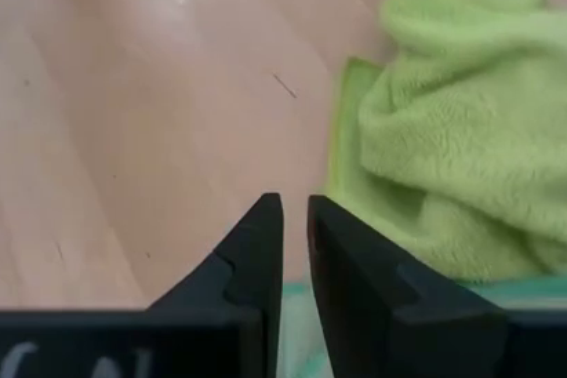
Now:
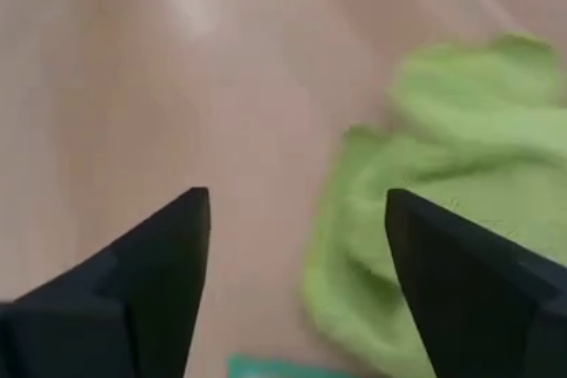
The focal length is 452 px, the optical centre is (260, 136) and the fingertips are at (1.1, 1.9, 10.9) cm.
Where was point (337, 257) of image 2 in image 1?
[356, 173]
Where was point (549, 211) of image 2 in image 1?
[549, 98]
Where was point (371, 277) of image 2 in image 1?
[393, 186]
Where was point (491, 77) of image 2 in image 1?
out of view
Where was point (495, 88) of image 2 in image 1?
[480, 2]
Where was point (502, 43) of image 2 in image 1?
out of view
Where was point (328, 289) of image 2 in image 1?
[350, 201]
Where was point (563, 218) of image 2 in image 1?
[563, 101]
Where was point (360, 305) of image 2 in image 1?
[386, 211]
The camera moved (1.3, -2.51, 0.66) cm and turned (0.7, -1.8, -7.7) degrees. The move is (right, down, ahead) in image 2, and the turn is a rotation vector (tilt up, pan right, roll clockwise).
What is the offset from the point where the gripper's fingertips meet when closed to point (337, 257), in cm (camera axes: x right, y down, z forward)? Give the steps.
Match in image 1: (356, 173)
Lens distortion: small
Corrected for the turn = (356, 173) rotated by (-0.7, 1.8, 7.7) degrees = (365, 192)
Disparity in y = 192 - 257 = -65 px
Pixels from centre = 192 - 136 = 56 px
Depth = (focal length × move down - pixels from centre × move ahead) / disparity = (452 × (-2.51) - 56 × 0.66) / (-65) = (-1134.52 - 36.96) / (-65) = -1171.48 / (-65) = 18.0 cm
Right of the camera = (x - centre x) × depth / focal length = (337 - 260) × 18.0 / 452 = 3.1 cm
Down from the camera = (y - centre y) × depth / focal length = (257 - 136) × 18.0 / 452 = 4.8 cm
From the fingertips = (right, down, depth) - fingertips = (3.1, 4.8, 18.0) - (1.1, 1.9, 10.9) = (2.0, 2.9, 7.1) cm
Would the fingertips close on that exact spot? no
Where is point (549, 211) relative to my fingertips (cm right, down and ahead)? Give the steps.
Match in image 1: (549, 98)
Lens distortion: small
Corrected for the turn = (549, 98) rotated by (-0.7, 1.8, 7.7) degrees = (571, 144)
Disparity in y = 144 - 211 = -67 px
Pixels from centre = 144 - 136 = 8 px
Depth = (focal length × move down - pixels from centre × move ahead) / disparity = (452 × (-2.51) - 8 × 0.66) / (-67) = (-1134.52 - 5.28) / (-67) = -1139.8 / (-67) = 17.0 cm
Right of the camera ≈ 11.0 cm
Down from the camera ≈ 2.9 cm
From the fingertips = (right, down, depth) - fingertips = (11.0, 2.9, 17.0) - (1.1, 1.9, 10.9) = (9.9, 1.0, 6.1) cm
Would the fingertips close on that exact spot? no
